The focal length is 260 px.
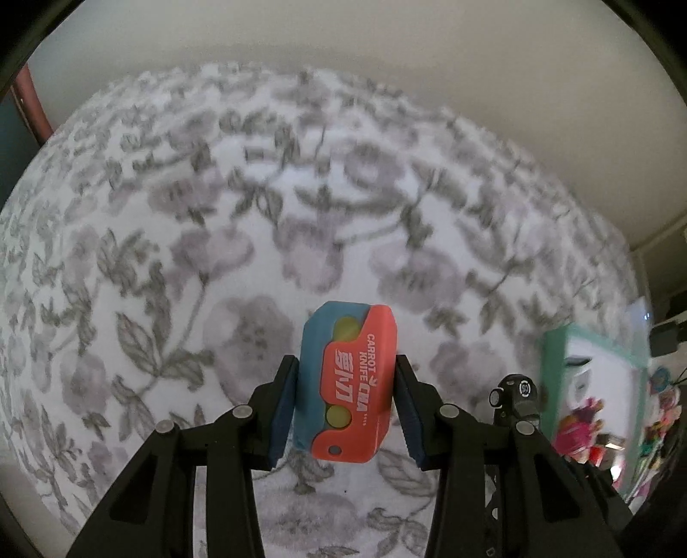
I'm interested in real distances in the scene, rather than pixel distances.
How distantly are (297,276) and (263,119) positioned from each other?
19.1cm

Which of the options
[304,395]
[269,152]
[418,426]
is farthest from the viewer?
[269,152]

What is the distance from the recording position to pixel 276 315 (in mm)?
170

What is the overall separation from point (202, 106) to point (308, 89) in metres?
0.137

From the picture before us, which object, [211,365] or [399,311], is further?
[399,311]

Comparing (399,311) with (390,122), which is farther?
(390,122)

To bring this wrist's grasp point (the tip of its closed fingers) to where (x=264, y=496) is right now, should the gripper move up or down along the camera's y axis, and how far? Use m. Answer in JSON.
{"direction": "down", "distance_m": 0.097}

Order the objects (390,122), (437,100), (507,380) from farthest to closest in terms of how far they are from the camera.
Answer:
1. (437,100)
2. (390,122)
3. (507,380)

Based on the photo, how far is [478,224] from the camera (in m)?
0.218

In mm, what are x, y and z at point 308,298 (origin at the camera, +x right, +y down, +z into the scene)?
(-23, 3, 176)

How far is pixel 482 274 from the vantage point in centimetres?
20.1

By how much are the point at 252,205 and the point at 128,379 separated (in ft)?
0.545

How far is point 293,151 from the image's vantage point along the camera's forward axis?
8.46 inches

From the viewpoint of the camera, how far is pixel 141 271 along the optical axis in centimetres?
16.3

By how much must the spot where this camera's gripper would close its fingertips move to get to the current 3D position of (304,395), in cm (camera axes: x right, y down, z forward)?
(-1.5, 0.6, -2.8)

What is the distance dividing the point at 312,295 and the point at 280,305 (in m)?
0.023

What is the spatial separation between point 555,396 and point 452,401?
9.6cm

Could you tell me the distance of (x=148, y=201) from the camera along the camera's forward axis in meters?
0.179

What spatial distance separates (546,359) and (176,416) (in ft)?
0.979

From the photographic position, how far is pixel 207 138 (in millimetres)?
214

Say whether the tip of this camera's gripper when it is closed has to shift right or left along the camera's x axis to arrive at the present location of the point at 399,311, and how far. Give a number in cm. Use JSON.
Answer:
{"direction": "right", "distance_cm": 4.1}

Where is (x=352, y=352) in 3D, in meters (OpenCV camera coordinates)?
(0.004, 0.023, 0.105)

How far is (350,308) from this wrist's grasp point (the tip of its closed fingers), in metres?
0.035

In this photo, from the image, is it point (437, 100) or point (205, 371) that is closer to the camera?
point (205, 371)

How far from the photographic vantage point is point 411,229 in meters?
0.204

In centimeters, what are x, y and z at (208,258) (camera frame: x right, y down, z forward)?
(-9.8, -2.7, 17.5)

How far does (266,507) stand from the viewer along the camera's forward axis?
4.99 inches
